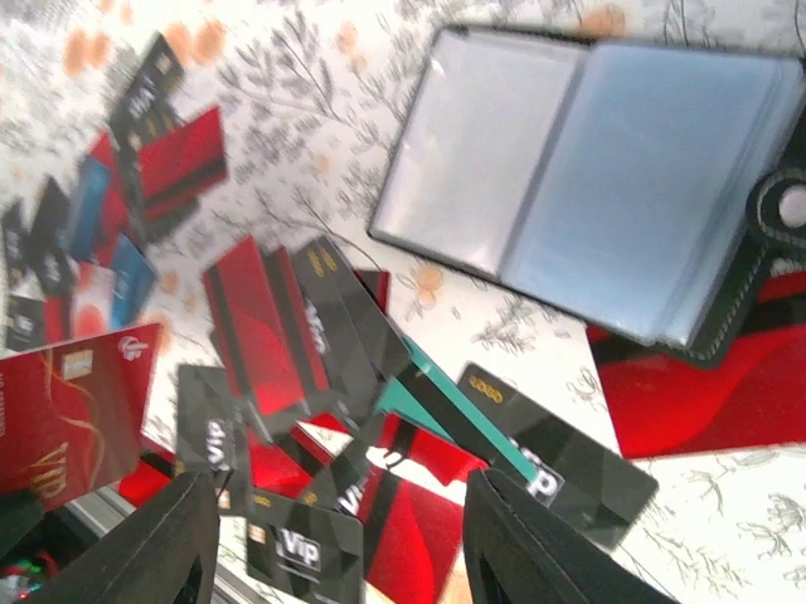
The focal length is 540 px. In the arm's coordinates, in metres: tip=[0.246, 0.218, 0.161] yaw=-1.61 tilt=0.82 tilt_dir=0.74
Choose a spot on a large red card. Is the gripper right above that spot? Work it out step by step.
Large red card: pixel (64, 393)
Spot straight below the gripper: (580, 421)
Offset right in the image ~ -0.117 m
Offset up in the image ~ 0.014 m
Image right, in the arm's axes = (cos(yaw), sin(yaw)) = (cos(-1.61), sin(-1.61)) = (-0.039, -0.999)
Image up, in the arm's axes = (-sin(yaw), cos(yaw)) = (0.999, -0.039)
Move = offset right * image right + offset up * image up = -0.117 * (-0.039, -0.999) + 0.014 * (0.999, -0.039) = (0.019, 0.116) m
Target = tip + move = (0.246, 0.218) + (0.019, 0.116) = (0.265, 0.334) m
Length of the move = sqrt(0.019**2 + 0.116**2) = 0.118 m
Lined up (within 0.02 m)? 0.118 >= 0.02, so no
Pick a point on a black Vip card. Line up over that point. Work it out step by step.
Black Vip card: pixel (301, 540)
Spot straight below the gripper: (580, 421)
Offset right in the image ~ -0.146 m
Offset up in the image ~ -0.072 m
Image right, in the arm's axes = (cos(yaw), sin(yaw)) = (cos(-1.61), sin(-1.61)) = (-0.039, -0.999)
Image up, in the arm's axes = (-sin(yaw), cos(yaw)) = (0.999, -0.039)
Move = offset right * image right + offset up * image up = -0.146 * (-0.039, -0.999) + (-0.072) * (0.999, -0.039) = (-0.066, 0.149) m
Target = tip + move = (0.246, 0.218) + (-0.066, 0.149) = (0.180, 0.367) m
Length of the move = sqrt((-0.066)**2 + 0.149**2) = 0.163 m
Lined up already (within 0.02 m)? 0.163 >= 0.02, so no
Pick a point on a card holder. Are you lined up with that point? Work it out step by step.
Card holder: pixel (591, 150)
Spot straight below the gripper: (580, 421)
Offset right in the image ~ 0.014 m
Offset up in the image ~ 0.101 m
Image right, in the arm's axes = (cos(yaw), sin(yaw)) = (cos(-1.61), sin(-1.61)) = (-0.039, -0.999)
Image up, in the arm's axes = (-sin(yaw), cos(yaw)) = (0.999, -0.039)
Move = offset right * image right + offset up * image up = 0.014 * (-0.039, -0.999) + 0.101 * (0.999, -0.039) = (0.100, -0.018) m
Target = tip + move = (0.246, 0.218) + (0.100, -0.018) = (0.346, 0.200) m
Length of the move = sqrt(0.100**2 + (-0.018)**2) = 0.102 m
Lined up (within 0.02 m)? 0.102 >= 0.02, so no
